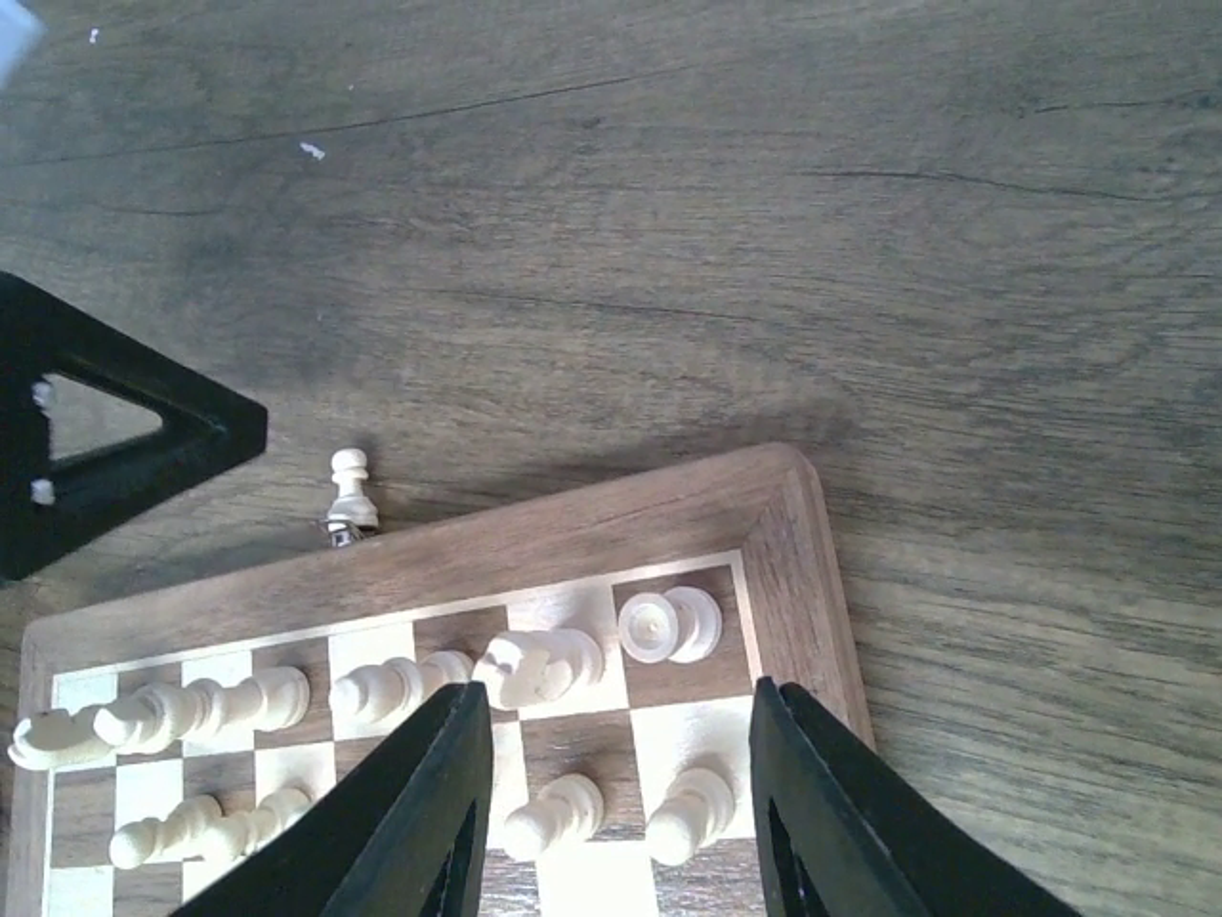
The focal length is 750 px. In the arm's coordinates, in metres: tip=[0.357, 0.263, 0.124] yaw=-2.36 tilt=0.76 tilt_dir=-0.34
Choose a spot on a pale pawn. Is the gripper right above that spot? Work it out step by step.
Pale pawn: at (527, 667)
Going straight down, the gripper lands at: (780, 679)
Error right in the image ≈ -0.042 m
Error up in the image ≈ 0.004 m
Image right, in the arm's axes = (cos(yaw), sin(yaw)) = (cos(-2.36), sin(-2.36)) = (-0.710, -0.704)
Image up, in the arm's axes = (-sin(yaw), cos(yaw)) = (0.704, -0.710)
Move = error right * image right + error up * image up = -0.042 * (-0.710, -0.704) + 0.004 * (0.704, -0.710) = (0.033, 0.027) m
Target = tip + move = (0.357, 0.263) + (0.033, 0.027) = (0.390, 0.290) m
Distance to move = sqrt(0.033^2 + 0.027^2) = 0.043 m
Lined up (within 0.02 m)? 0.043 >= 0.02, so no
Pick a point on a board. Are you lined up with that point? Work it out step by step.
Board: at (652, 721)
Going straight down, the gripper lands at: (780, 679)
Error right in the image ≈ -0.026 m
Error up in the image ≈ -0.009 m
Image right, in the arm's axes = (cos(yaw), sin(yaw)) = (cos(-2.36), sin(-2.36)) = (-0.710, -0.704)
Image up, in the arm's axes = (-sin(yaw), cos(yaw)) = (0.704, -0.710)
Move = error right * image right + error up * image up = -0.026 * (-0.710, -0.704) + (-0.009) * (0.704, -0.710) = (0.012, 0.025) m
Target = tip + move = (0.357, 0.263) + (0.012, 0.025) = (0.369, 0.288) m
Distance to move = sqrt(0.012^2 + 0.025^2) = 0.028 m
Lined up (within 0.02 m)? 0.028 >= 0.02, so no
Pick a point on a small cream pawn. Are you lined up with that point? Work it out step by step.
Small cream pawn: at (566, 810)
Going straight down, the gripper lands at: (780, 679)
Error right in the image ≈ -0.042 m
Error up in the image ≈ -0.027 m
Image right, in the arm's axes = (cos(yaw), sin(yaw)) = (cos(-2.36), sin(-2.36)) = (-0.710, -0.704)
Image up, in the arm's axes = (-sin(yaw), cos(yaw)) = (0.704, -0.710)
Move = error right * image right + error up * image up = -0.042 * (-0.710, -0.704) + (-0.027) * (0.704, -0.710) = (0.011, 0.049) m
Target = tip + move = (0.357, 0.263) + (0.011, 0.049) = (0.368, 0.312) m
Distance to move = sqrt(0.011^2 + 0.049^2) = 0.050 m
Lined up (within 0.02 m)? 0.050 >= 0.02, so no
